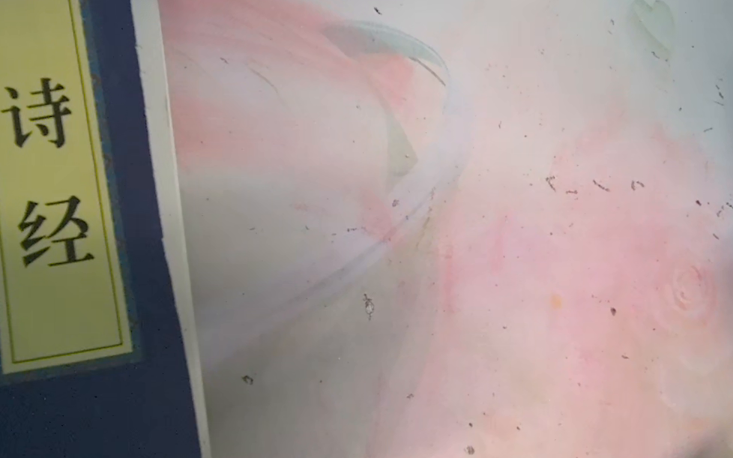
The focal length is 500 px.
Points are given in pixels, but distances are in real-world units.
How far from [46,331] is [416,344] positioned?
0.107 metres

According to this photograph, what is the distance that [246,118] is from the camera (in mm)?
192

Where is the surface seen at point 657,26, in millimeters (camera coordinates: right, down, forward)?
(172, -110, 284)

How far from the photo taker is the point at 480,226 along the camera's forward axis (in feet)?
0.671

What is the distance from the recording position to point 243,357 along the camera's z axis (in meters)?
0.164

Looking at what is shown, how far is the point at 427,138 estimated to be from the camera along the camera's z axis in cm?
21.1

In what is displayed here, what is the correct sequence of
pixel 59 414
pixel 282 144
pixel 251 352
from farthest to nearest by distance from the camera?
pixel 282 144 > pixel 251 352 > pixel 59 414

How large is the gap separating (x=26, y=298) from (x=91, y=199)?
0.027 meters

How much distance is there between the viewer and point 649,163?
0.247 meters

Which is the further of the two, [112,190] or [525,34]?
[525,34]

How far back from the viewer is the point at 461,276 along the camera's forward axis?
19.5 cm

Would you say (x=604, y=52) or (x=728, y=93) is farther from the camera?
(x=728, y=93)

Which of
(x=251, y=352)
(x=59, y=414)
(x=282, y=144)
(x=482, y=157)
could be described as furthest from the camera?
(x=482, y=157)

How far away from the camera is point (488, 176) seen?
214mm

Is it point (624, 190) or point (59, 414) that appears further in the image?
point (624, 190)

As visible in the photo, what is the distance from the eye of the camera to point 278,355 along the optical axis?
167 mm

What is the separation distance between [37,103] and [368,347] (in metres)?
0.110

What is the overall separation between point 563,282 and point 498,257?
33mm

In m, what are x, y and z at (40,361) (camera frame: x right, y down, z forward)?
(-0.077, 0.031, 0.134)

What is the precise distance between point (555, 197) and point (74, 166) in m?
0.177

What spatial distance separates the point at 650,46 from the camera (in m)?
0.276

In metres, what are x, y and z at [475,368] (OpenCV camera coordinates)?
(0.042, 0.050, 0.183)

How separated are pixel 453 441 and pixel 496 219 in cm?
8.6
